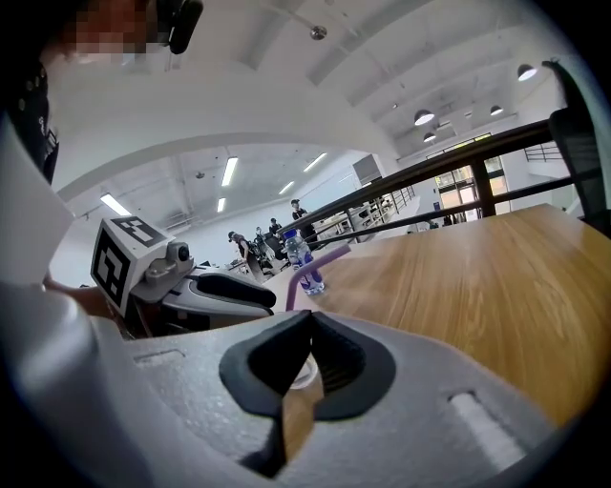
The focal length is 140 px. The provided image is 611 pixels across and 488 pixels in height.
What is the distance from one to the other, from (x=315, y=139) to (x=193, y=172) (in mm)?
3159

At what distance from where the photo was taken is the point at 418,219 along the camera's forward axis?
24.28 inches

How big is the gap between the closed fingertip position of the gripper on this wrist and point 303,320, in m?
0.016

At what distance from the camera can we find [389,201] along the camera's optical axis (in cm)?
416.2

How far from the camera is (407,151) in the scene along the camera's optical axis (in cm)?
464.0

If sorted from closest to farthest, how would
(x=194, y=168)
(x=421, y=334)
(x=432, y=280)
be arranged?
(x=421, y=334) < (x=432, y=280) < (x=194, y=168)

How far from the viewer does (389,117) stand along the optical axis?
134.00 inches

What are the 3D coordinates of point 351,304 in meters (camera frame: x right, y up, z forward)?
(0.100, -0.149, 0.310)

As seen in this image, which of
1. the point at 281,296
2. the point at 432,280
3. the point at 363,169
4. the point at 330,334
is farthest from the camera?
the point at 363,169

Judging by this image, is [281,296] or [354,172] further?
[354,172]

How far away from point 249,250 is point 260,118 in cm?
249.0

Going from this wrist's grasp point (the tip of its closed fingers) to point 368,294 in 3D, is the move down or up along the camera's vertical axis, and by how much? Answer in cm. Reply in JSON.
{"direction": "down", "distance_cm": 7.5}

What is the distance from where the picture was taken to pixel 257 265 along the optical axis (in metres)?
3.142

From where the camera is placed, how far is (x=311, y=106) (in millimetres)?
2063

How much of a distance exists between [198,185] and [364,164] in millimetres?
5486

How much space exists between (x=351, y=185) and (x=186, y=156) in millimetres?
5051

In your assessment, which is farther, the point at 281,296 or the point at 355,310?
the point at 281,296

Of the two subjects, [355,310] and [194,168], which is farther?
[194,168]

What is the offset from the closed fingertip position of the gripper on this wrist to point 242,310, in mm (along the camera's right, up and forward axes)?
(-54, -12, 14)

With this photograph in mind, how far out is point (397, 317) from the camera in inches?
8.32

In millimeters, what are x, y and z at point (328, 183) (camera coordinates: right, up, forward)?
(794, 2202, 5350)

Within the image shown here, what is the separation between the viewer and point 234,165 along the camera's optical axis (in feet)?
9.383

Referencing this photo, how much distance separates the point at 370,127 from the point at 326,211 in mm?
4715

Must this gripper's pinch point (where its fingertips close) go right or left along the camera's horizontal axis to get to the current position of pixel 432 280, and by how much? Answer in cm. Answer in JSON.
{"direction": "right", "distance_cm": 26.8}

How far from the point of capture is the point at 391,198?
412.6 centimetres

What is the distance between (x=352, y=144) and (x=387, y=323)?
3555mm

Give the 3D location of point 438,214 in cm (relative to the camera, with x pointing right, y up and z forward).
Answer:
(60.8, 11.8, 53.4)
